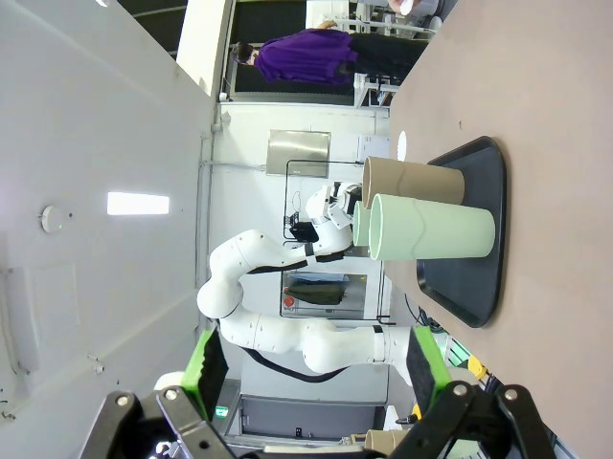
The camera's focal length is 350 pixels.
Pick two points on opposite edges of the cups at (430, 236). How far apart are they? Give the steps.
Real size ≈ 7.3 cm
Opposite edges: (429, 201), (431, 258)
Size in the image = √((431 - 429)² + (258 - 201)²) = 57 px
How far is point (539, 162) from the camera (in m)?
0.310
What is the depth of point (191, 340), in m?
3.973
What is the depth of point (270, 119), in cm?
449.8
